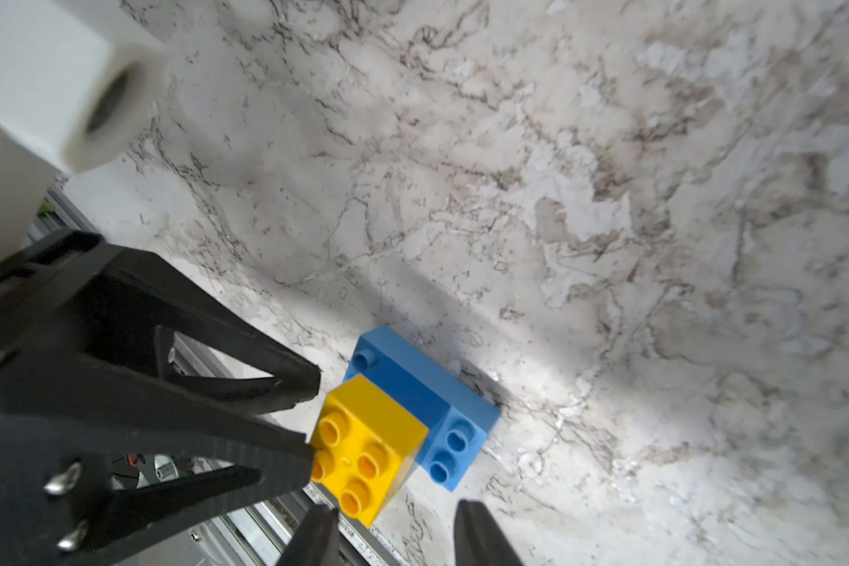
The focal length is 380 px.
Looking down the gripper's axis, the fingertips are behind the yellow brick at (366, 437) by 1 in.
